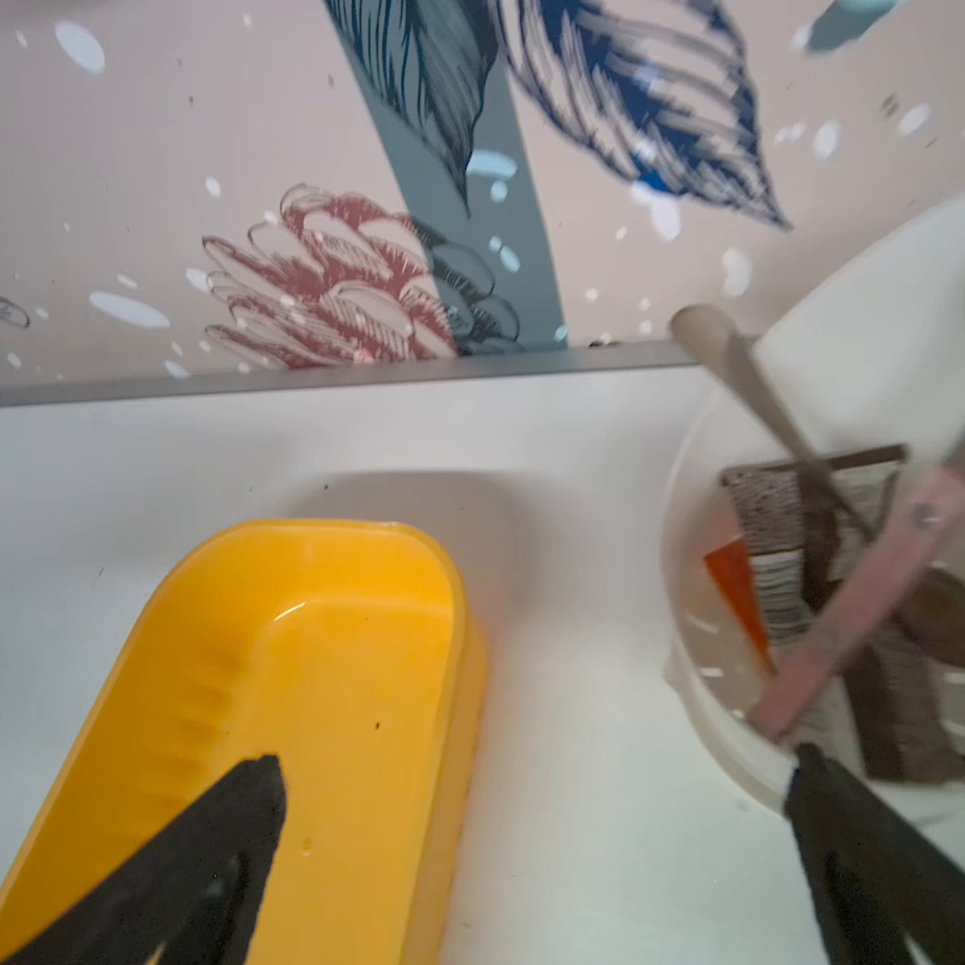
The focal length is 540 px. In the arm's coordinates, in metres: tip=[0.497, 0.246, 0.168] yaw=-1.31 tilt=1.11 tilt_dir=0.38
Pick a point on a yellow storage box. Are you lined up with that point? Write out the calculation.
Yellow storage box: pixel (306, 648)
Going straight down, the gripper lands at: (620, 851)
Error right in the image ≈ -0.159 m
Error up in the image ≈ 0.087 m
Image right, in the arm's axes = (cos(yaw), sin(yaw)) = (cos(-1.31), sin(-1.31)) = (0.258, -0.966)
Image up, in the arm's axes = (-sin(yaw), cos(yaw)) = (0.966, 0.258)
Move = error right × image right + error up × image up = -0.159 × (0.258, -0.966) + 0.087 × (0.966, 0.258) = (0.043, 0.176) m
Target = tip + move = (0.497, 0.246) + (0.043, 0.176) = (0.540, 0.422) m
Distance to move = √(0.043² + 0.176²) = 0.181 m
Lined up (within 0.02 m)? 0.181 ≥ 0.02, so no
